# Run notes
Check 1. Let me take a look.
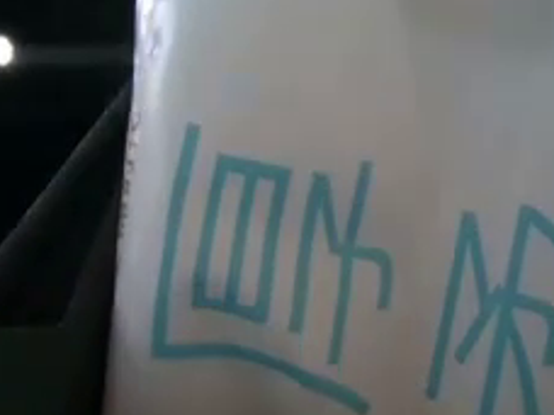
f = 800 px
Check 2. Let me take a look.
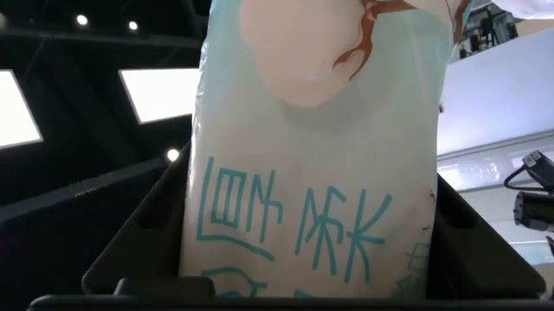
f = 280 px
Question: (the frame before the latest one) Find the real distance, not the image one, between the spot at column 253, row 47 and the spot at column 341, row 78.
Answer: A string stretched from the spot at column 253, row 47 to the spot at column 341, row 78 would measure 0.010 metres.

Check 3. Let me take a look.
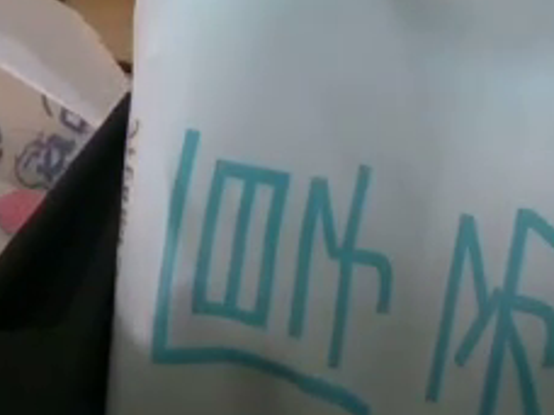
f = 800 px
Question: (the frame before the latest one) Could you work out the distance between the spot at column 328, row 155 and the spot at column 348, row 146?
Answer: Going straight from the spot at column 328, row 155 to the spot at column 348, row 146 covers 0.006 metres.

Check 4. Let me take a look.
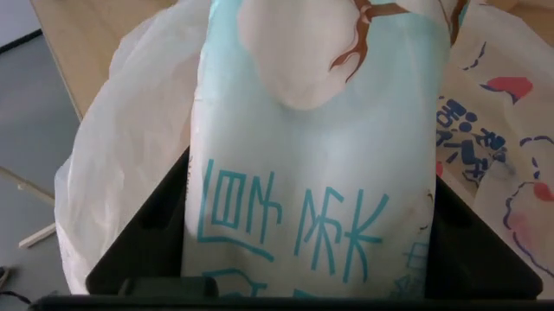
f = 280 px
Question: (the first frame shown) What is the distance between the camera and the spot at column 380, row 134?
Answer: The z-distance from the camera to the spot at column 380, row 134 is 0.079 metres.

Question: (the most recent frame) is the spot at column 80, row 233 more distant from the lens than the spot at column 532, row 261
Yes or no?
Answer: no

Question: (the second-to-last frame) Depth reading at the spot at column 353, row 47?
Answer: The camera is separated from the spot at column 353, row 47 by 0.077 metres.

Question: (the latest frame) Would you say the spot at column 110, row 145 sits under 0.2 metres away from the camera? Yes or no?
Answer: yes

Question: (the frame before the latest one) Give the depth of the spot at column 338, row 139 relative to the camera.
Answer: From the lens, the spot at column 338, row 139 is about 0.078 metres away.

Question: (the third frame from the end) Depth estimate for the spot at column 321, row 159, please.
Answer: The distance from the camera to the spot at column 321, row 159 comes out to 0.081 metres.

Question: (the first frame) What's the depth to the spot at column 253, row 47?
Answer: The estimated depth of the spot at column 253, row 47 from the camera is 0.081 metres.

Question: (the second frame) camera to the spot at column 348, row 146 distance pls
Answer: The distance from the camera to the spot at column 348, row 146 comes out to 0.080 metres.

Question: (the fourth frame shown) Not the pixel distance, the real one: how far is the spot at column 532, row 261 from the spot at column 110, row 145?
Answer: Measured in 3D, the distance from the spot at column 532, row 261 to the spot at column 110, row 145 is 0.244 metres.

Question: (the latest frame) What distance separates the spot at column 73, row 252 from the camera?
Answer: The spot at column 73, row 252 sits 0.107 metres from the camera.

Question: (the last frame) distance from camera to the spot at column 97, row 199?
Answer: The spot at column 97, row 199 has a depth from the camera of 0.120 metres.

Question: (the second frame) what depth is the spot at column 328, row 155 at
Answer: Seen from the camera, the spot at column 328, row 155 lies at a depth of 0.081 metres.

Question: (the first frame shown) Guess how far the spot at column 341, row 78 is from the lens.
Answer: The image puts the spot at column 341, row 78 at a depth of 0.080 metres.

